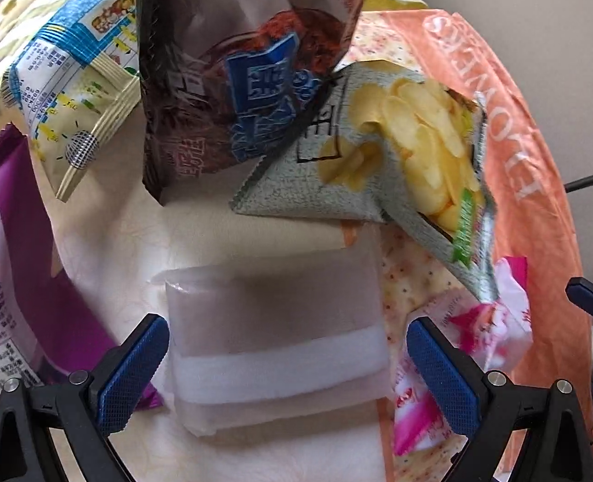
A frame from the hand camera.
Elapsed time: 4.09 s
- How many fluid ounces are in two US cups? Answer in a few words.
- 16 fluid ounces
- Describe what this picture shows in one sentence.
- A gripper with blue-padded fingers is positioned over a translucent white packet, surrounded by several colorful snack-style packages on a patterned cloth.
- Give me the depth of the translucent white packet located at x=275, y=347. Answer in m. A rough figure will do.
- 0.12 meters
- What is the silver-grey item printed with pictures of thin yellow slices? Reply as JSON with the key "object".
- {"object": "chip bag"}
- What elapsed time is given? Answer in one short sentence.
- The elapsed time is 4.09 s.
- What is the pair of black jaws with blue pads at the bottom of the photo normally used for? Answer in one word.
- Gripping
